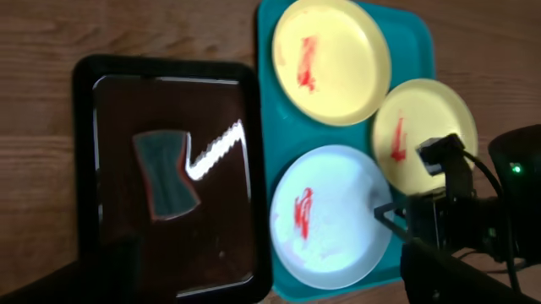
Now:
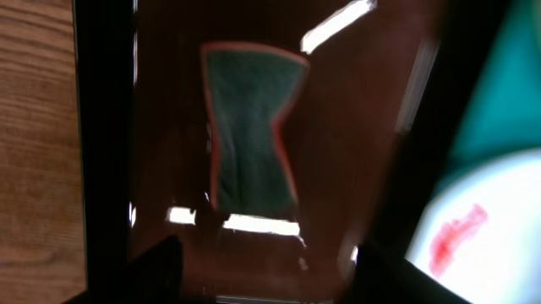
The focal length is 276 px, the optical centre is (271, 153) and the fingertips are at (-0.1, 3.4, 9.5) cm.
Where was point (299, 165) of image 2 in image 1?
[197, 184]
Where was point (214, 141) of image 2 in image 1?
[147, 182]
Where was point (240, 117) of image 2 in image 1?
[158, 163]
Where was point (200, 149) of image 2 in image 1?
[140, 189]
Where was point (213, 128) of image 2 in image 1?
[145, 175]
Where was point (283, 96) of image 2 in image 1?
[178, 150]
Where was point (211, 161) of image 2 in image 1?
[147, 193]
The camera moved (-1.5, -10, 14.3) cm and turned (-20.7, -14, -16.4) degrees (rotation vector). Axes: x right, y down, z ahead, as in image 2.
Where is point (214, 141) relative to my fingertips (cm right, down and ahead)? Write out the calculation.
Match in image 1: (147, 182)
Lens distortion: small
With the camera's turn undone = (147, 182) rotated by (20.7, 14, 16.4) degrees = (229, 57)
Disparity in y = 57 - 141 = -84 px
Pixels from centre = 57 - 153 = -96 px
Depth = (focal length × move down - pixels from centre × move ahead) / disparity = (276 × (-10) - (-96) × 14.3) / (-84) = (-2760 - (-1372.8)) / (-84) = -1387.2 / (-84) = 16.5 cm
Right of the camera = (x - centre x) × depth / focal length = (214 - 271) × 16.5 / 276 = -3.4 cm
Down from the camera = (y - centre y) × depth / focal length = (141 - 153) × 16.5 / 276 = -0.7 cm
From the fingertips = (right, down, depth) - fingertips = (-3.4, -0.7, 16.5) - (-0.1, 3.4, 9.5) = (-3.3, -4.1, 7.0) cm
Between the fingers? no
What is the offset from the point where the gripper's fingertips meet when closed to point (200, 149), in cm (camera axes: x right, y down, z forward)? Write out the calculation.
Match in image 1: (140, 189)
Lens distortion: small
With the camera's turn undone = (140, 189) rotated by (20.7, 14, 16.4) degrees = (221, 62)
Disparity in y = 62 - 149 = -87 px
Pixels from centre = 62 - 153 = -91 px
Depth = (focal length × move down - pixels from centre × move ahead) / disparity = (276 × (-10) - (-91) × 14.3) / (-87) = (-2760 - (-1301.3)) / (-87) = -1458.7 / (-87) = 16.8 cm
Right of the camera = (x - centre x) × depth / focal length = (200 - 271) × 16.8 / 276 = -4.3 cm
Down from the camera = (y - centre y) × depth / focal length = (149 - 153) × 16.8 / 276 = -0.2 cm
From the fingertips = (right, down, depth) - fingertips = (-4.3, -0.2, 16.8) - (-0.1, 3.4, 9.5) = (-4.2, -3.6, 7.3) cm
Between the fingers? no
